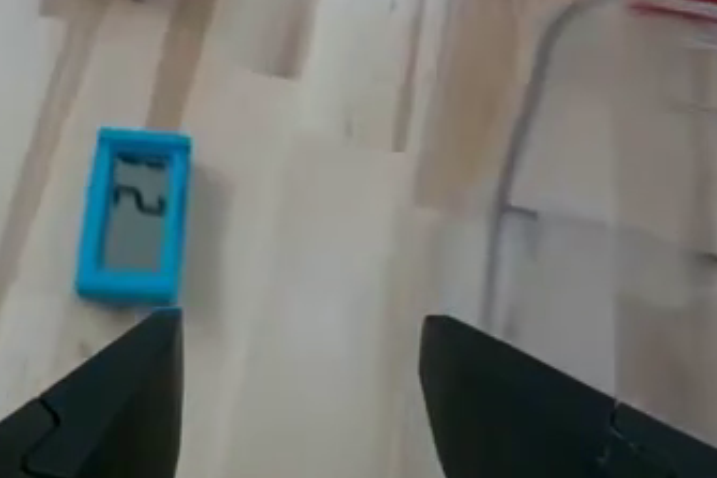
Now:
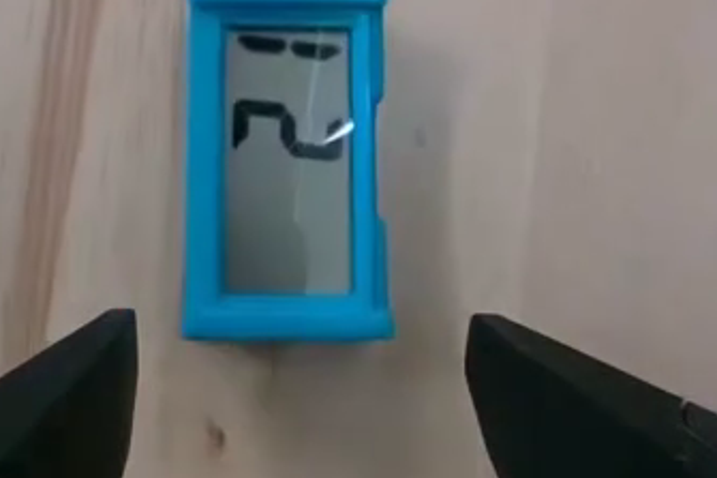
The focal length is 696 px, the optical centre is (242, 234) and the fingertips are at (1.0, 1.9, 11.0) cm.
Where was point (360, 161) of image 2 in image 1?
[171, 217]
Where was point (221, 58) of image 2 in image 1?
[110, 164]
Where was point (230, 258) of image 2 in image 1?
[103, 254]
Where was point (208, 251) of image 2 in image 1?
[93, 251]
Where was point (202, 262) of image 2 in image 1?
[89, 255]
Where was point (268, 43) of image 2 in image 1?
[132, 160]
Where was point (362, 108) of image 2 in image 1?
[174, 193]
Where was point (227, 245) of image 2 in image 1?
[103, 248]
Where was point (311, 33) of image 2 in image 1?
[152, 157]
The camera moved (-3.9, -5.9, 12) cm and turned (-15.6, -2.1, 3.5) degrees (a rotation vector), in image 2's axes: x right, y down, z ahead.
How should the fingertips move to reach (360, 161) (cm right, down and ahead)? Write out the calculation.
Match in image 1: (171, 217)
Lens distortion: small
With the camera's turn undone = (171, 217) rotated by (15.6, 2.1, -3.5) degrees = (187, 26)
Shift in x = 187 − 360 = -173 px
Pixels from centre = 187 − 242 = -55 px
Depth = (focal length × move right − pixels from centre × move ahead) ÷ shift = (696 × (-3.9) − (-55) × 12) ÷ (-173) = (-2714.4 − (-660)) ÷ (-173) = -2054.4 ÷ (-173) = 11.9 cm
Right of the camera = (x − centre x) × depth ÷ focal length = (360 − 242) × 11.9 ÷ 696 = 2.0 cm
Down from the camera = (y − centre y) × depth ÷ focal length = (161 − 234) × 11.9 ÷ 696 = -1.2 cm
Offset = (right, down, depth) − fingertips = (2.0, -1.2, 11.9) − (1.0, 1.9, 11.0) = (1.0, -3.1, 0.9) cm
Between the fingers? no
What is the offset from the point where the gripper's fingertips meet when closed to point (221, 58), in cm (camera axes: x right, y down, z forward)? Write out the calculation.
Match in image 1: (110, 164)
Lens distortion: small
With the camera's turn undone = (110, 164) rotated by (15.6, 2.1, -3.5) degrees = (118, -28)
Shift in x = 118 − 221 = -103 px
Pixels from centre = 118 − 242 = -124 px
Depth = (focal length × move right − pixels from centre × move ahead) ÷ shift = (696 × (-3.9) − (-124) × 12) ÷ (-103) = (-2714.4 − (-1488)) ÷ (-103) = -1226.4 ÷ (-103) = 11.9 cm
Right of the camera = (x − centre x) × depth ÷ focal length = (221 − 242) × 11.9 ÷ 696 = -0.4 cm
Down from the camera = (y − centre y) × depth ÷ focal length = (58 − 234) × 11.9 ÷ 696 = -3.0 cm
Offset = (right, down, depth) − fingertips = (-0.4, -3.0, 11.9) − (1.0, 1.9, 11.0) = (-1.4, -4.9, 0.9) cm
Between the fingers? no
